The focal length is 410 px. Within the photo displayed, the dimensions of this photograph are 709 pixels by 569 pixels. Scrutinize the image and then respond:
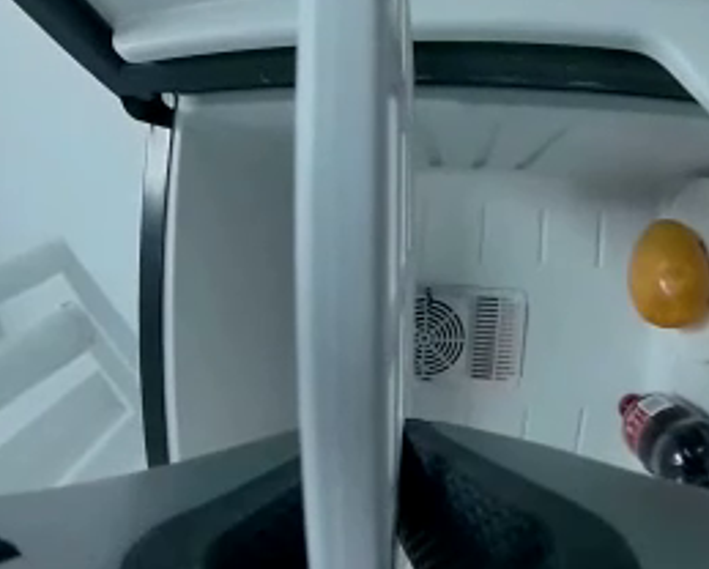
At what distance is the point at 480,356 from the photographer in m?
0.343

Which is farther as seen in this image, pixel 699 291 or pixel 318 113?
pixel 699 291

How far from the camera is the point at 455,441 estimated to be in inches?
3.63

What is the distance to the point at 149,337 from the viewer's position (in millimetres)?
233

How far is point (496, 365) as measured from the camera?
34.1cm

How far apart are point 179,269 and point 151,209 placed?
3.6 cm

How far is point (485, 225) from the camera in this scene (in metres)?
0.323

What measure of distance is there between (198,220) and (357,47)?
0.196 metres

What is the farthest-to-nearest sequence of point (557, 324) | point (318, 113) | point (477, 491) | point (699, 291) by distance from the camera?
point (557, 324) > point (699, 291) > point (477, 491) > point (318, 113)

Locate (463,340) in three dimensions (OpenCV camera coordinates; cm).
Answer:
(9.2, 4.9, 34.4)

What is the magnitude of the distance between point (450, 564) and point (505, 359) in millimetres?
274

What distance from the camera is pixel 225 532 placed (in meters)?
0.065

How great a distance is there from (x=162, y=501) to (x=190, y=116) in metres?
0.196

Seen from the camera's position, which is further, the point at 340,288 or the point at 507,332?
the point at 507,332

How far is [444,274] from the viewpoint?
0.338 metres

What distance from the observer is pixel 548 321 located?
0.326m

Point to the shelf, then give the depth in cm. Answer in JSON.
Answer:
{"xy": [346, 209], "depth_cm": 5.6}

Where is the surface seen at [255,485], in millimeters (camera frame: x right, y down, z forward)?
(-19, 39, 77)
